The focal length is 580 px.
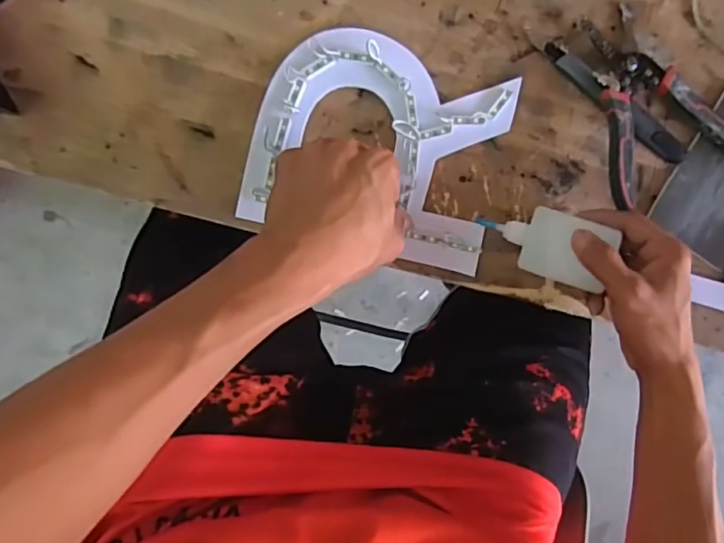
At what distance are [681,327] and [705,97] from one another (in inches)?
8.30

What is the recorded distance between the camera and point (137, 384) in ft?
0.956

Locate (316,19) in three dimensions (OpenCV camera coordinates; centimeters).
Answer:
(-2.9, -18.6, 45.7)

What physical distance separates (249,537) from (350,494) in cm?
7.1

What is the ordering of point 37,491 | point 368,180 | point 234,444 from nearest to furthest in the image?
point 37,491 < point 368,180 < point 234,444

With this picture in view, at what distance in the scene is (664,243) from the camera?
1.227 feet

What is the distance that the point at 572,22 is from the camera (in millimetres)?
448

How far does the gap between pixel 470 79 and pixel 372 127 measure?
0.085 m

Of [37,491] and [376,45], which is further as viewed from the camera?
[376,45]

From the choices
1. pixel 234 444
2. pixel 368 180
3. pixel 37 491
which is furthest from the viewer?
pixel 234 444

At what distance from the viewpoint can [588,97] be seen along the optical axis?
44.4cm

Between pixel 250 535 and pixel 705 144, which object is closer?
pixel 250 535

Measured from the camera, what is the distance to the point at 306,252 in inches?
13.17

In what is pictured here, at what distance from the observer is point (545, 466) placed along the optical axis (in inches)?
17.01

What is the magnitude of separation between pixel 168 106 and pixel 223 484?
0.889 feet

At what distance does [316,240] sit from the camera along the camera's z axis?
33.8 centimetres

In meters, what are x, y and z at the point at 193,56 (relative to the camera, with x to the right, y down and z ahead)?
(-0.115, -0.153, 0.459)

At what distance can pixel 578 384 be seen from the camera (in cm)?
47.5

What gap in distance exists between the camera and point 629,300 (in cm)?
36.0

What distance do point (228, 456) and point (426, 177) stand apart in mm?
247

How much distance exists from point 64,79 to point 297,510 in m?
0.340

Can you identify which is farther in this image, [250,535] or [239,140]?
[239,140]

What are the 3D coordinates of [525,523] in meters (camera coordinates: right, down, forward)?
(0.124, 0.191, 0.415)
